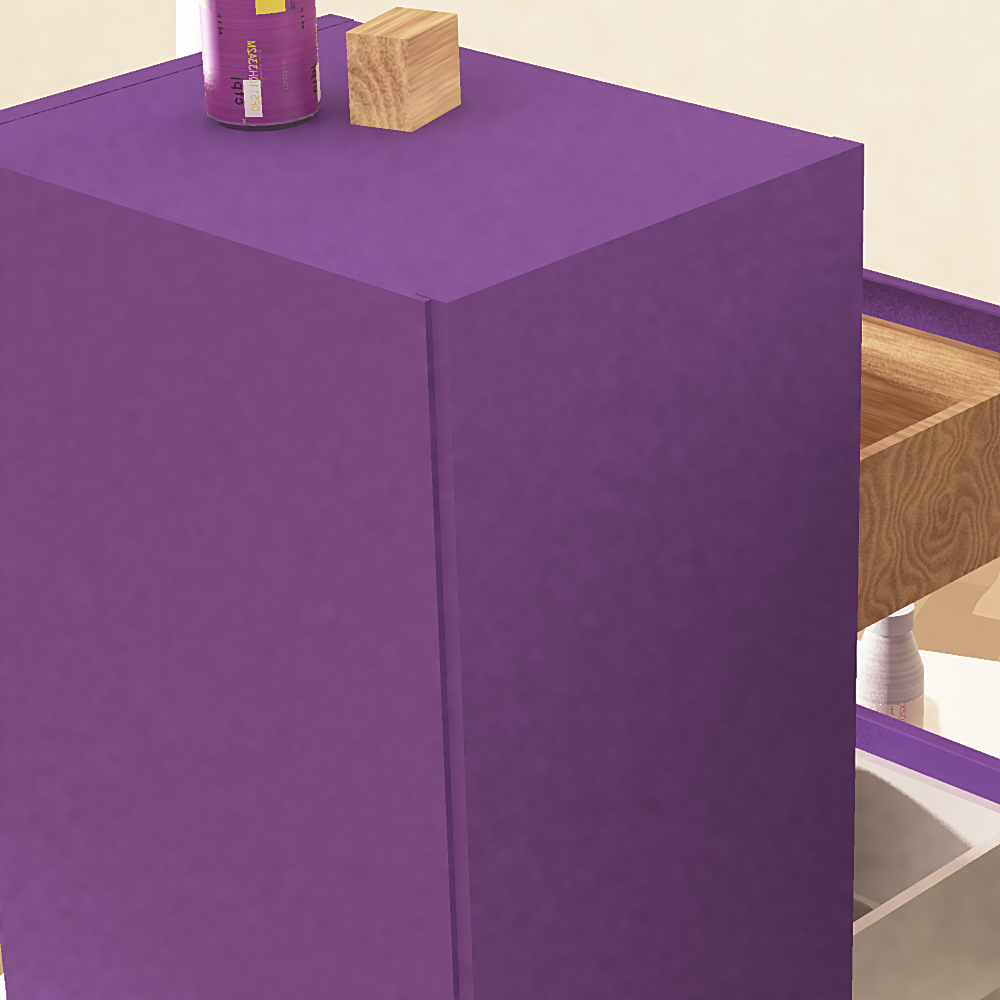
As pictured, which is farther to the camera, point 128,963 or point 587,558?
point 128,963

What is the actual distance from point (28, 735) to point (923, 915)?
47.8cm

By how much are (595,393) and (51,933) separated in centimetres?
46.1

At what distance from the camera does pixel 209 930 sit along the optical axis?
1.549 metres

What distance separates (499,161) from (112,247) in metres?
0.175

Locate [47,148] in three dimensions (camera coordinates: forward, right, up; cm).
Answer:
(149.9, -20.5, 15.9)

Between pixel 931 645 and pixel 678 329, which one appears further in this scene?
pixel 931 645

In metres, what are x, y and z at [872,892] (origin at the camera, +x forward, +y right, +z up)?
(1.885, 0.213, -0.224)

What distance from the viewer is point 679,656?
146.8 cm

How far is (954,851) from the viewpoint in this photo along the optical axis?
1.829 meters

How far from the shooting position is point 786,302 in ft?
4.778

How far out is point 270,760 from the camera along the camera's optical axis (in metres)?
1.472

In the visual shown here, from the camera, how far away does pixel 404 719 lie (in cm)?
139.4

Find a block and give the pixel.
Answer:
(403, 68)

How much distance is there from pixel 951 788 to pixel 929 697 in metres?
0.339

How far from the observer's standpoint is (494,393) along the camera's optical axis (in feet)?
4.370

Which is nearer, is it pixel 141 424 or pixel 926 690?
pixel 141 424

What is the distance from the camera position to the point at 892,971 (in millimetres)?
1721
